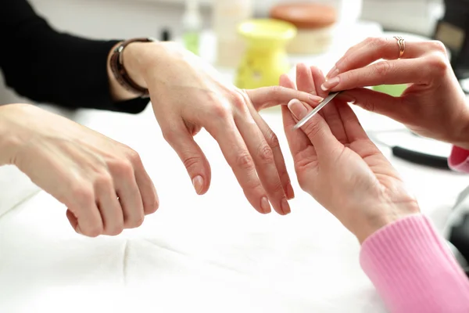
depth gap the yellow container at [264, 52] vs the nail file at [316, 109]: 0.30 m
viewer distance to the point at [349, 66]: 0.85 m
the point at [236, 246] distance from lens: 0.82 m
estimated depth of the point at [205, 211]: 0.87 m
